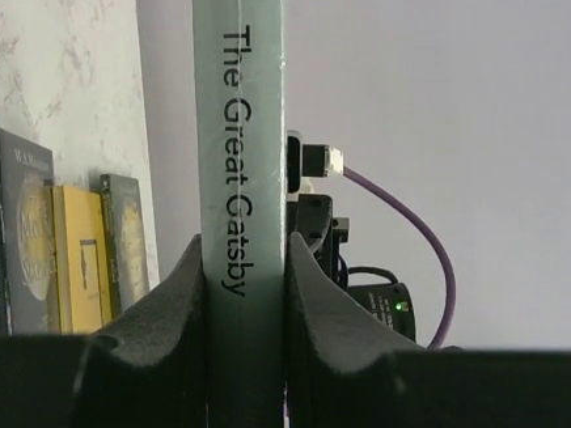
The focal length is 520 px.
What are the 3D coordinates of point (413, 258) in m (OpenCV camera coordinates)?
(0.213, 0.073, 0.880)

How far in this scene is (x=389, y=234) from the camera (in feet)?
2.890

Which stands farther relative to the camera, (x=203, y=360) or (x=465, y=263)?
(x=465, y=263)

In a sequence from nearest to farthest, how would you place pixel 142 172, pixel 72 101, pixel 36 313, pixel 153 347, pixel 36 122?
pixel 153 347
pixel 36 313
pixel 36 122
pixel 72 101
pixel 142 172

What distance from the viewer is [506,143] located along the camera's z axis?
0.869 metres

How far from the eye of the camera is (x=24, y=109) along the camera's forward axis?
0.489 meters

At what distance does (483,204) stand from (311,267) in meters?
0.823

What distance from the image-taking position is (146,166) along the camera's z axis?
84.6 centimetres

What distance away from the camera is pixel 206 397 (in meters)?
0.116

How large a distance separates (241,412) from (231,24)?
0.083 m

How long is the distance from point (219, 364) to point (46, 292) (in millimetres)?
385

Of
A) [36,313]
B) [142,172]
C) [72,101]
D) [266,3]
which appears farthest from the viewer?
[142,172]

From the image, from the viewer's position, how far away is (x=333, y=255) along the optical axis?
0.327m

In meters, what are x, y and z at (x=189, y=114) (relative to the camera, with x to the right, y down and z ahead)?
(-0.171, -0.176, 0.892)

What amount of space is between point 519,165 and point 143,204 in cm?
62.0

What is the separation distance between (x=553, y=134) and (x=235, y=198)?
2.929ft

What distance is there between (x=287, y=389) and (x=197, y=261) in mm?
35

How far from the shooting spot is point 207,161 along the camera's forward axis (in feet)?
0.342

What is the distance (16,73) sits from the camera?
477 mm

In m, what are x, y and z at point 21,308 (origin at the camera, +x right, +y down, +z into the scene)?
(-0.201, 0.072, 0.382)

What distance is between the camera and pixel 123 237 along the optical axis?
64.5 cm

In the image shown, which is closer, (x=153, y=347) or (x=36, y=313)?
(x=153, y=347)

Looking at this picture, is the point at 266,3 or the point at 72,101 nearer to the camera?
the point at 266,3
